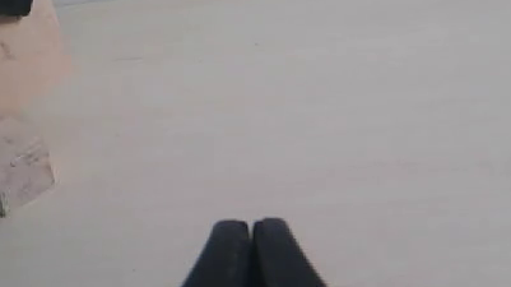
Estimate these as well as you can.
Tell me the sideways offset of the small wood cube at (8, 163) relative to the end effector. Roughly is fine. About 140 millimeters left, I think.
By how much should the gripper move forward to bring its tips level with the small wood cube at (8, 163)? Roughly is fine. About 241 millimeters, forward only.
